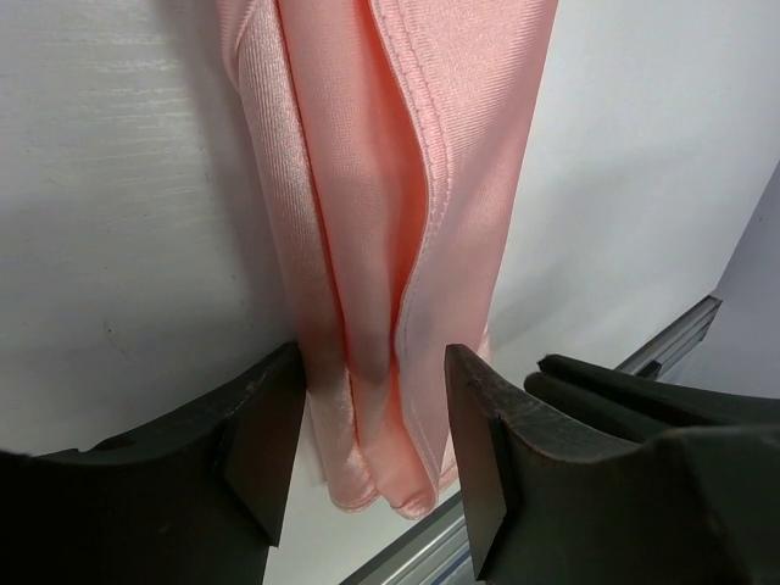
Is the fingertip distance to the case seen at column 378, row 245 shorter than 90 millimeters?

yes

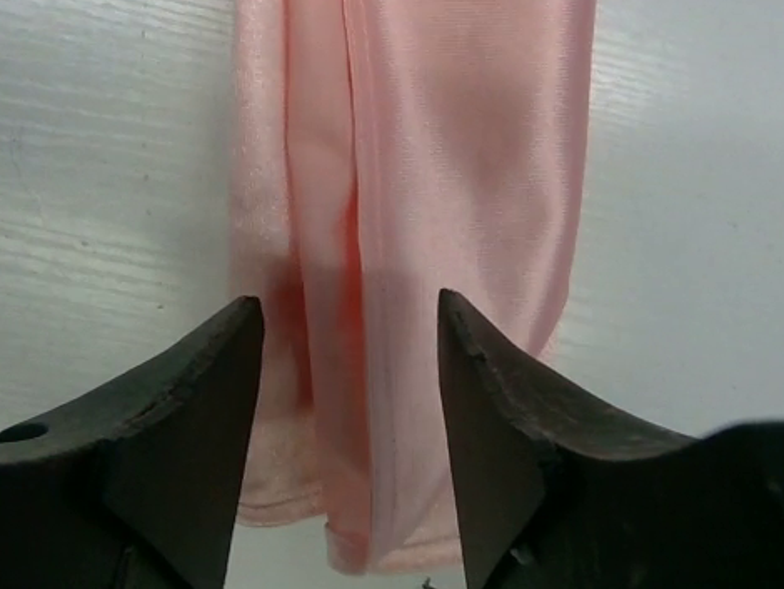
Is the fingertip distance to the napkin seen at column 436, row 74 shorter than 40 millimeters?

no

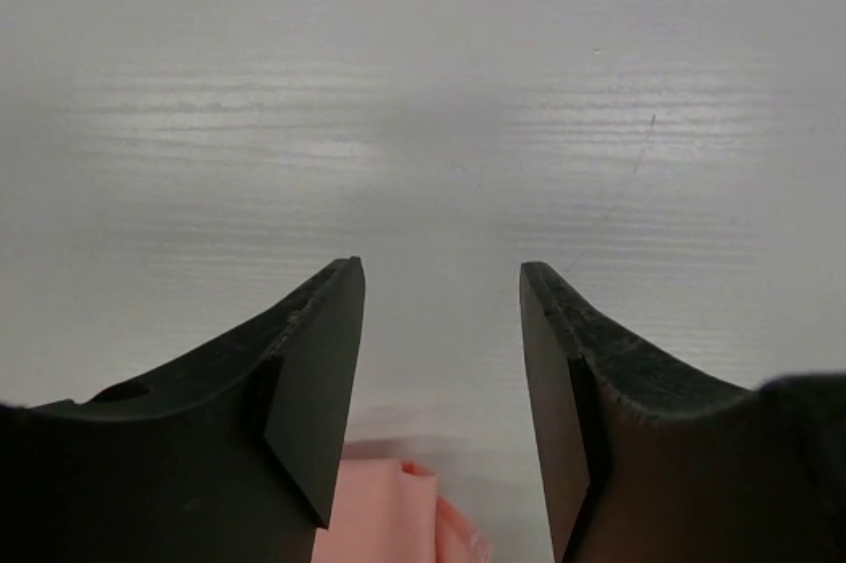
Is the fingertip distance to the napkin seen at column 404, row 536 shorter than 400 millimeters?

yes

